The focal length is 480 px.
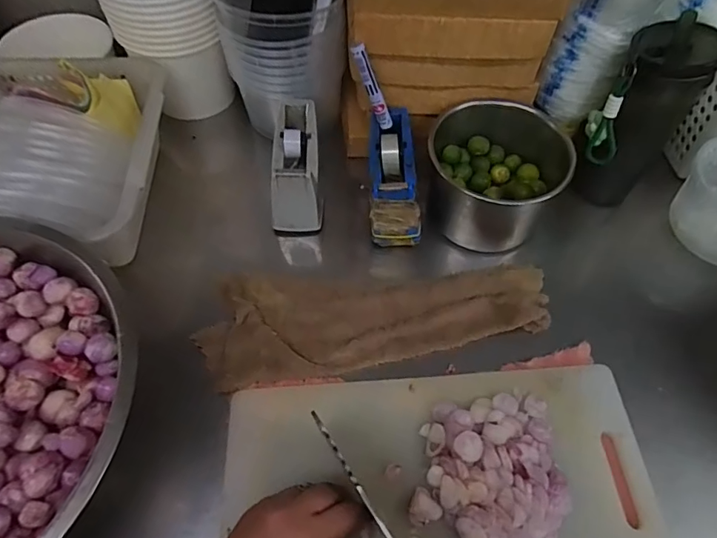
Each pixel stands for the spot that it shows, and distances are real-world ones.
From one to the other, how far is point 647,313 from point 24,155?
2.580ft

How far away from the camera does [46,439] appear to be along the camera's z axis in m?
0.386

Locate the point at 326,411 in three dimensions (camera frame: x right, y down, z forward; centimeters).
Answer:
(-2.8, 12.9, 44.1)

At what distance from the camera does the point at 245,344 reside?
1.626ft

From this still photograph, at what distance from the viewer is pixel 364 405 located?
0.447 meters

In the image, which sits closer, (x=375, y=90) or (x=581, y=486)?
(x=581, y=486)

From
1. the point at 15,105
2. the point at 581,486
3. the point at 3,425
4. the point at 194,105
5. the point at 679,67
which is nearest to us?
the point at 3,425

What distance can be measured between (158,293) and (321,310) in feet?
0.921

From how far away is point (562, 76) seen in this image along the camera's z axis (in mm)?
536

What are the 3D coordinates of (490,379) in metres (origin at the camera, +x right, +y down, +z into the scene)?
(0.129, 0.107, 0.464)

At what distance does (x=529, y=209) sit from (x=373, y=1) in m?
0.272

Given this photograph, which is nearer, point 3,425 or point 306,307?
point 3,425

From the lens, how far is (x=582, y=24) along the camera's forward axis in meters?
0.487

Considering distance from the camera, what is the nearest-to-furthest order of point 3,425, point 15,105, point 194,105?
point 3,425
point 15,105
point 194,105

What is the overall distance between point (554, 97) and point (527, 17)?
117mm

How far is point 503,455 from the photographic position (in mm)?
410

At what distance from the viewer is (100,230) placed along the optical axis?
457mm

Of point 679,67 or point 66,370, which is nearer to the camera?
point 66,370

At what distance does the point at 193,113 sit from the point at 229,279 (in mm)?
261

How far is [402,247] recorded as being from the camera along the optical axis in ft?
1.904

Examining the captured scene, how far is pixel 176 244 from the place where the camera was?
2.267 feet

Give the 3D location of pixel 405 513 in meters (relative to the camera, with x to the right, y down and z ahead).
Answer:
(0.040, 0.203, 0.400)

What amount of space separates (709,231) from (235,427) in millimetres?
550
